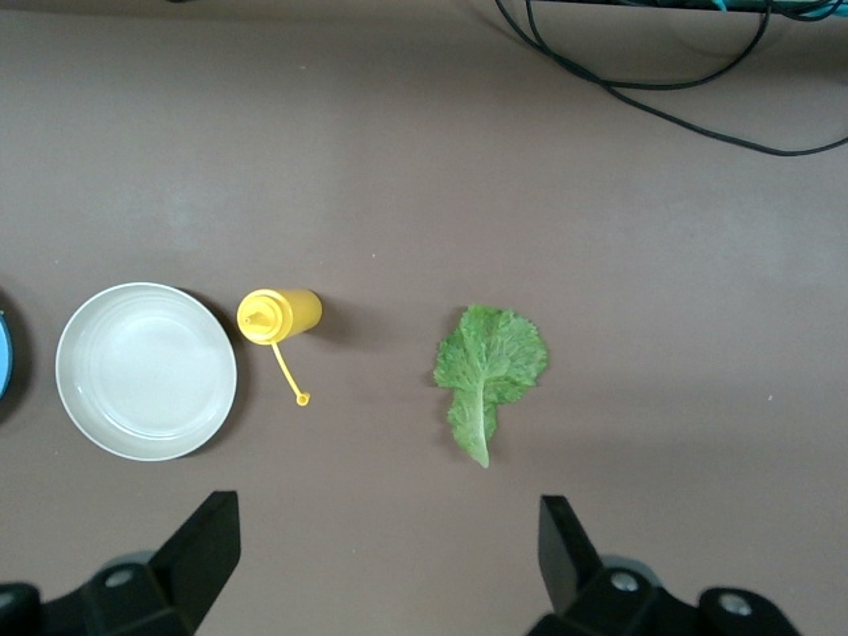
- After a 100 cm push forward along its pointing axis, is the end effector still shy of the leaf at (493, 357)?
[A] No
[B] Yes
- A
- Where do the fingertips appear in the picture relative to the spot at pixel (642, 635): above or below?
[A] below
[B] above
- B
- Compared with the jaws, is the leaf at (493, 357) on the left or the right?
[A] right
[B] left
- A
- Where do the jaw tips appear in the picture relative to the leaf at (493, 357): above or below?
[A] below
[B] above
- A
